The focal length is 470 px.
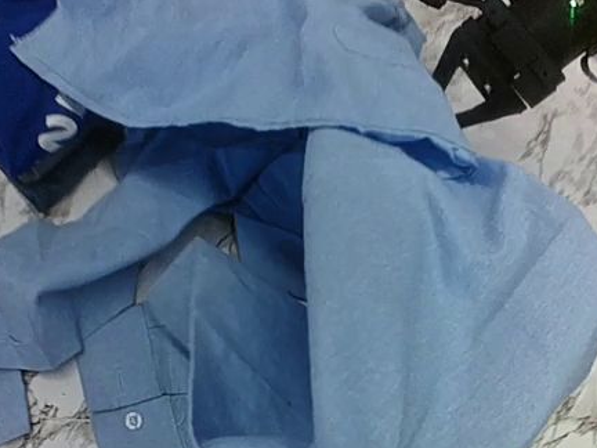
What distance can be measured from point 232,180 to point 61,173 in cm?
14.2

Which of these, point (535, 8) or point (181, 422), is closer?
point (535, 8)

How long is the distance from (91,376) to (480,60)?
325 millimetres

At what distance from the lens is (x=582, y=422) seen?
11.49 inches

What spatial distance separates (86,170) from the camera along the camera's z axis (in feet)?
1.169

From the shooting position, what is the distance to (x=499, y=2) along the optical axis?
234mm

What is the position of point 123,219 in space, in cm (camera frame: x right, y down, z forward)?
(-11.6, -0.5, 29.7)

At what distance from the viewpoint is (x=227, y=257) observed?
301 millimetres

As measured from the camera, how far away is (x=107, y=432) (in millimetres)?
271

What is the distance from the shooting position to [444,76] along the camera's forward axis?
28.4 centimetres

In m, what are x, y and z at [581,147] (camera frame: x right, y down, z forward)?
(0.292, -0.087, 0.422)

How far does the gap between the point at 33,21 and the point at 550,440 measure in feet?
1.713

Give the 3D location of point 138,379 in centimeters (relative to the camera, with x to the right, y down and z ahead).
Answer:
(-10.9, 10.0, 28.7)

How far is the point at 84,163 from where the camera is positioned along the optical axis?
13.85 inches

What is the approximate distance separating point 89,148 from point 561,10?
1.143ft

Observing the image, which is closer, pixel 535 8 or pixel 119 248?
pixel 535 8

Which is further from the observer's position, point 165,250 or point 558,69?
point 165,250

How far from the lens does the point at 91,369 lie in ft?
0.941

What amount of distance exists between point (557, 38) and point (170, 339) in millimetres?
308

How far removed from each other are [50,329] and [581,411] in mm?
393

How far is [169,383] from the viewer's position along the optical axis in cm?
28.5
